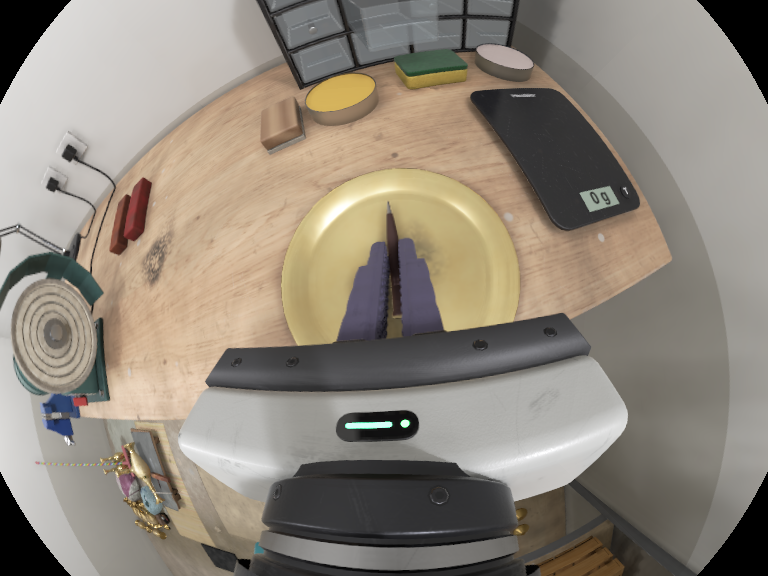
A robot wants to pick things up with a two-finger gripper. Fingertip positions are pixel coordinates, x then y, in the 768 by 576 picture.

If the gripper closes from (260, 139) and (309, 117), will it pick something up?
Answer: Yes

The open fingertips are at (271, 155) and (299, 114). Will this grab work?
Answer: No

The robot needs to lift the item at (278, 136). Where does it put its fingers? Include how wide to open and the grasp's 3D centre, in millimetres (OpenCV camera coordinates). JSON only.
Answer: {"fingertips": [[258, 140], [314, 121]], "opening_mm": 86, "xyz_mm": [-136, -216, 289]}

